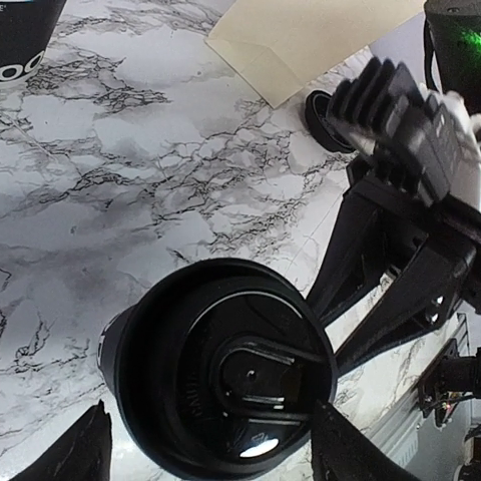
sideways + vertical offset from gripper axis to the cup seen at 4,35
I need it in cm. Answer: left: 11.9 / up: 13.8
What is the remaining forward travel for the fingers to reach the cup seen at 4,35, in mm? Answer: 119
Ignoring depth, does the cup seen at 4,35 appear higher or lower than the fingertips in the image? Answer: higher
